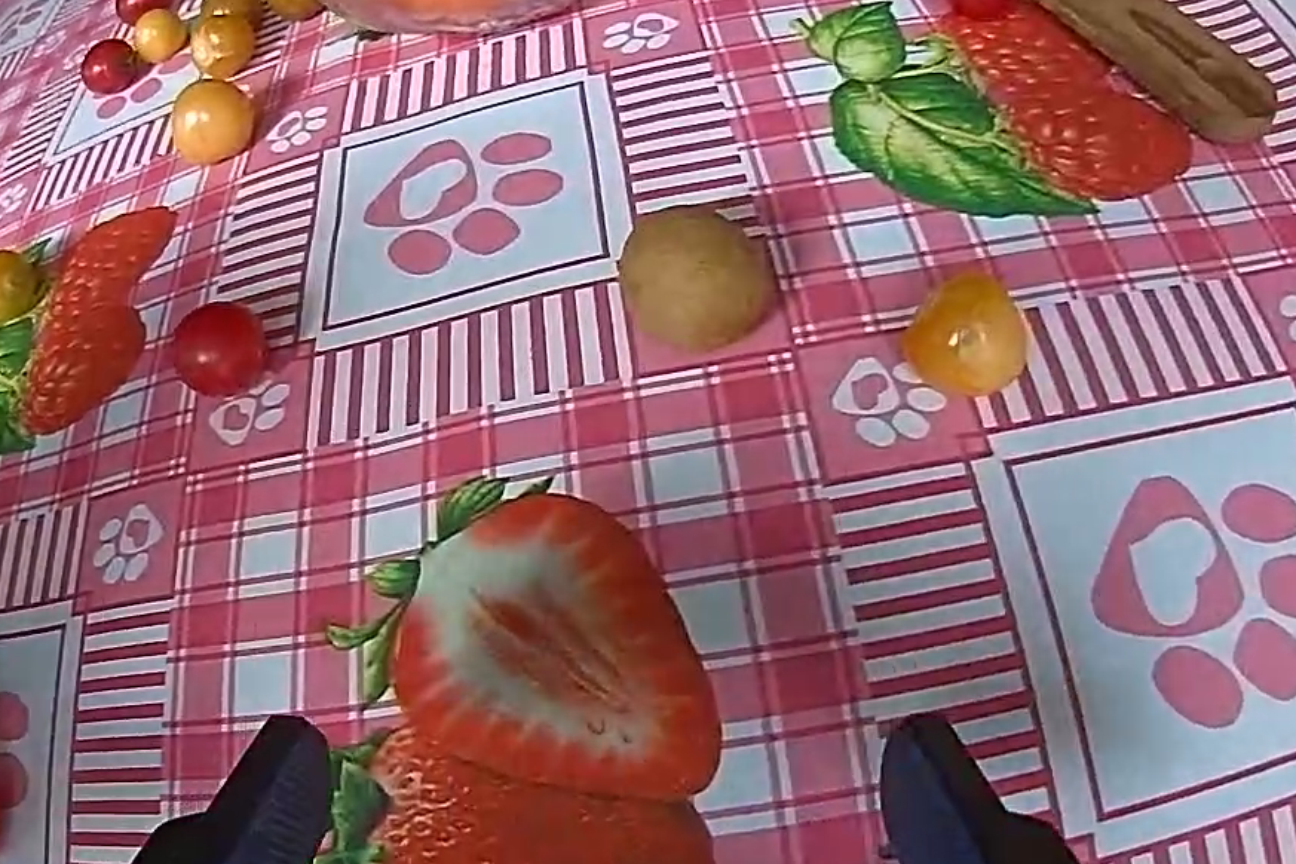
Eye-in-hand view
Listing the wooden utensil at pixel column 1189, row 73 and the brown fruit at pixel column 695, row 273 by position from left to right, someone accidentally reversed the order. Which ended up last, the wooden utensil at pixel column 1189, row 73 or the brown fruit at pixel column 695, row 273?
the brown fruit
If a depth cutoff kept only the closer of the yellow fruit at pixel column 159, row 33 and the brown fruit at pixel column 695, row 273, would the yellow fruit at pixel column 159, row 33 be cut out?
yes
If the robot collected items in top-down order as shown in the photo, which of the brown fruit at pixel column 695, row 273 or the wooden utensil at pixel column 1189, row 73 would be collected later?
the brown fruit
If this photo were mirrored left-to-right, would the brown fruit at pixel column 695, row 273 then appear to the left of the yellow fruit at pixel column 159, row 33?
yes
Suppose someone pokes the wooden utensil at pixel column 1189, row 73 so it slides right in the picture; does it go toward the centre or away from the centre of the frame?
away from the centre
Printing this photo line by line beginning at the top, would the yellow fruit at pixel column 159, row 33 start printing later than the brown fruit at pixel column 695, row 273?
no
